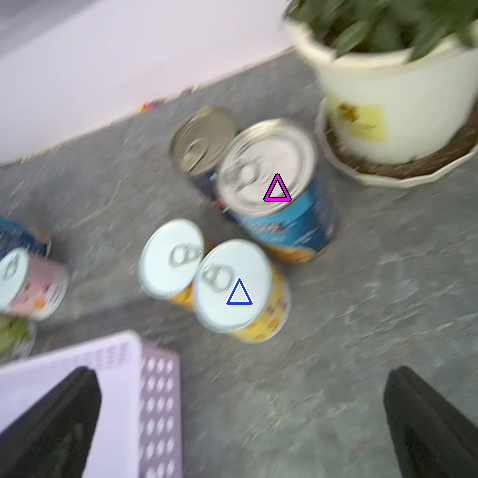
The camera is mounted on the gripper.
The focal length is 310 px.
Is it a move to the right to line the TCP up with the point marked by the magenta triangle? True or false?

True.

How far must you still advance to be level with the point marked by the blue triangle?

Around 5.7 inches.

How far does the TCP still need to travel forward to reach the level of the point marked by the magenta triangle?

Around 6.2 inches.

